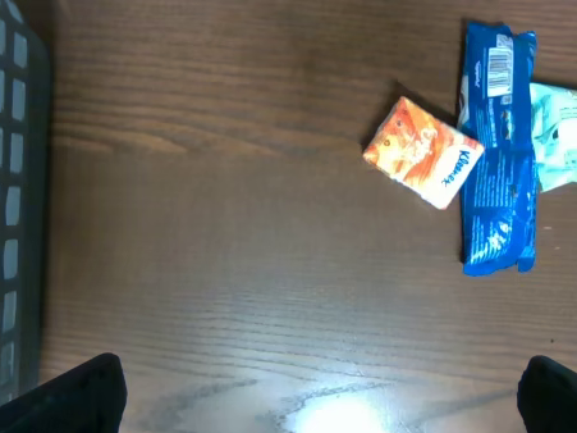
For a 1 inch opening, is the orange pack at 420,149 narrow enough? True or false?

false

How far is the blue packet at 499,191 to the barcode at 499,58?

~9.5 centimetres

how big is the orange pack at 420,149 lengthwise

around 7.1 centimetres

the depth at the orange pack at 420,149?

It's 29.8 centimetres away.

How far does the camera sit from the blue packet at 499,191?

Around 29.7 centimetres.

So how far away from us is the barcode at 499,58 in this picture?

29.6 centimetres.

